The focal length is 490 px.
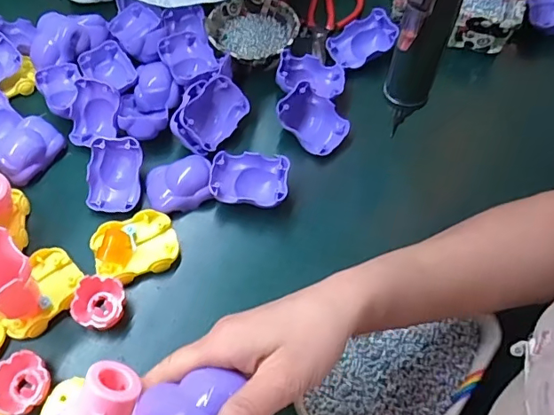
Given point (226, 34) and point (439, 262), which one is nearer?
point (439, 262)

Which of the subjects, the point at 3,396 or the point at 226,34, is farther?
the point at 226,34

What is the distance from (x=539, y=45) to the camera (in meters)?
0.68

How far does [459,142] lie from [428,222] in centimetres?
10.8

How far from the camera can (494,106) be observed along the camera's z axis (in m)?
0.66

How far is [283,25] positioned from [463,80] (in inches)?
9.38

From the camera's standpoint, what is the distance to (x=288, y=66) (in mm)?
606

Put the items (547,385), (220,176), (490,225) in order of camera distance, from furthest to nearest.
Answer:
(220,176), (490,225), (547,385)

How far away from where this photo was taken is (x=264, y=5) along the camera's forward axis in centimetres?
65.0

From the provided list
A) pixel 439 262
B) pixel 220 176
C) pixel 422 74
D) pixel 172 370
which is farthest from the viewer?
pixel 220 176

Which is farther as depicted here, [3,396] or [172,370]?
[3,396]

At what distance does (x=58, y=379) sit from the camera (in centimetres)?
44.2

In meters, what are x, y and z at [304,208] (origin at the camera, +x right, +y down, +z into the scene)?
(0.026, 0.000, 0.555)

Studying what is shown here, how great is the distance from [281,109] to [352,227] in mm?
155

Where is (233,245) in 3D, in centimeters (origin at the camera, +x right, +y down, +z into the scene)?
(-4.8, 3.8, 51.8)

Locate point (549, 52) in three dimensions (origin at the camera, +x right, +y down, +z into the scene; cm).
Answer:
(34.4, -20.3, 68.6)

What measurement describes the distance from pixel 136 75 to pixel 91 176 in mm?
150

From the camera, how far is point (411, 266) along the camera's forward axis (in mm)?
361

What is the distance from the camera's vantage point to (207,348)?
0.32 meters

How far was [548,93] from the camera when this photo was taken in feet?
2.20

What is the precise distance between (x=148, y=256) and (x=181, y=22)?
1.114 ft

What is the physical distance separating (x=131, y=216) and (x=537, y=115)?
511 millimetres

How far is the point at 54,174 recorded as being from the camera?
54.3cm
